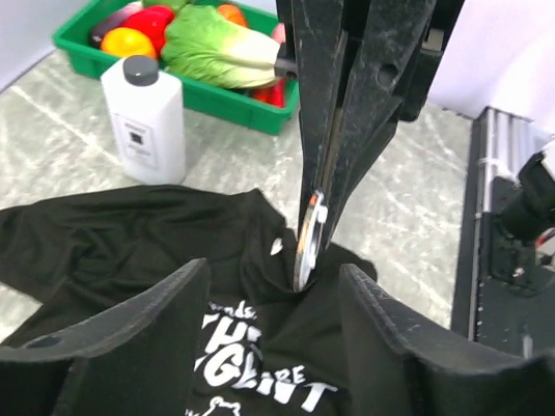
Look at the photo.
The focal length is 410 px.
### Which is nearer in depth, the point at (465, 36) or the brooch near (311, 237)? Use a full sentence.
Between the point at (465, 36) and the brooch near (311, 237), the one more in the foreground is the brooch near (311, 237).

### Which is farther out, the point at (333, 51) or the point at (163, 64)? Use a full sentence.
In terms of distance to the camera, between the point at (333, 51) and the point at (163, 64) the larger belongs to the point at (163, 64).

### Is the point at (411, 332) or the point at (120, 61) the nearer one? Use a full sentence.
The nearer to the camera, of the point at (411, 332) and the point at (120, 61), is the point at (411, 332).

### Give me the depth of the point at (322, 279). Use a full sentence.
Seen from the camera, the point at (322, 279) lies at a depth of 18.8 inches.

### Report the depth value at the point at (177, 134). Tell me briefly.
The depth of the point at (177, 134) is 19.3 inches.

